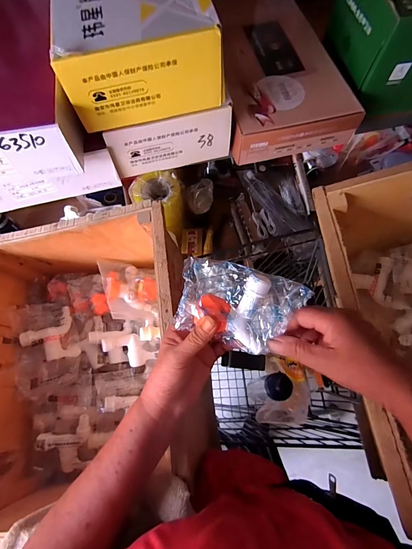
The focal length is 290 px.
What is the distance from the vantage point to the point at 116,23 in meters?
0.303

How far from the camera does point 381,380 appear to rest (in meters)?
0.243

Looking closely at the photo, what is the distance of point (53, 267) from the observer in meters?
0.605

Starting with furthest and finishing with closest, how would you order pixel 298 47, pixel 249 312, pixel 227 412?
1. pixel 227 412
2. pixel 298 47
3. pixel 249 312

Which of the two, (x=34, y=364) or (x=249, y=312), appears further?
(x=34, y=364)

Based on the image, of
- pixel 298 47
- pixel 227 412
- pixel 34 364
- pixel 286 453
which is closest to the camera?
pixel 298 47

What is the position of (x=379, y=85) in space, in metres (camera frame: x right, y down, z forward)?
(0.262, -0.286, 0.434)

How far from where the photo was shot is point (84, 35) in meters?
0.294

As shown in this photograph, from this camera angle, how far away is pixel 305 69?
45.0 cm

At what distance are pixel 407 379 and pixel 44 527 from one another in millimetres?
365

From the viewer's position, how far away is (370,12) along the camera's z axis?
1.290 ft

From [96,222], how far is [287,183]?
0.753 m

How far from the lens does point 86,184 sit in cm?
42.3

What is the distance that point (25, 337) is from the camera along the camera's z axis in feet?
1.751

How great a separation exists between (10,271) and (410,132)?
52.31 inches

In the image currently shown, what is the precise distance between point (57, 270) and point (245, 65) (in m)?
0.525

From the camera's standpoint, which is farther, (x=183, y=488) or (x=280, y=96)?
(x=280, y=96)

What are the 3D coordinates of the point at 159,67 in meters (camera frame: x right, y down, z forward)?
(-0.049, -0.220, 0.304)

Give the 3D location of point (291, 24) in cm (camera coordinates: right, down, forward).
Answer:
(15.0, -43.6, 49.9)

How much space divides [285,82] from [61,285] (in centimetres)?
55.2

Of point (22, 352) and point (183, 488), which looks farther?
point (22, 352)

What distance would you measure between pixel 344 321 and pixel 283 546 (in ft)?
0.646

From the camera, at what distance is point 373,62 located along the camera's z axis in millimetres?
404
